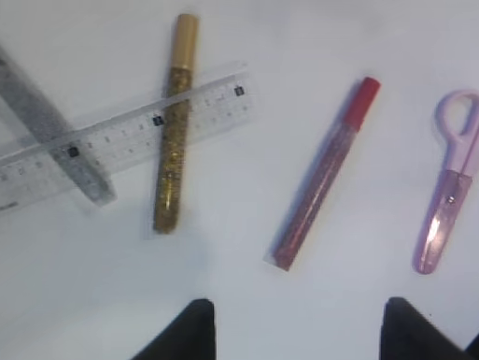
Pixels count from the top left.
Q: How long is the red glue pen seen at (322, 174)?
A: 13.0 cm
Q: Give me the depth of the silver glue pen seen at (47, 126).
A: 26.8 cm
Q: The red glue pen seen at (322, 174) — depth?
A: 28.3 cm
